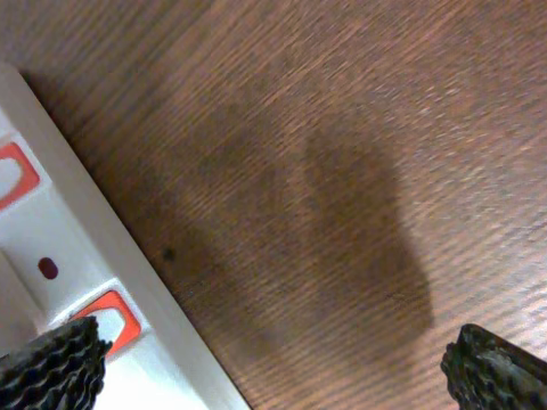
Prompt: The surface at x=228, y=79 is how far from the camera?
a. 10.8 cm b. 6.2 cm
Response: a

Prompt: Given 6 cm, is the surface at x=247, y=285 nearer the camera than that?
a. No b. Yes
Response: a

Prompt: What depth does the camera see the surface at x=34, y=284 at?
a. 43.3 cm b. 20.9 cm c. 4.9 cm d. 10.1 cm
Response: d

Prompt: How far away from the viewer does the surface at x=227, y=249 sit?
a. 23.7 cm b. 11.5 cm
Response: b

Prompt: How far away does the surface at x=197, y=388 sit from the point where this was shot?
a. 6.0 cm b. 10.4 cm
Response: b

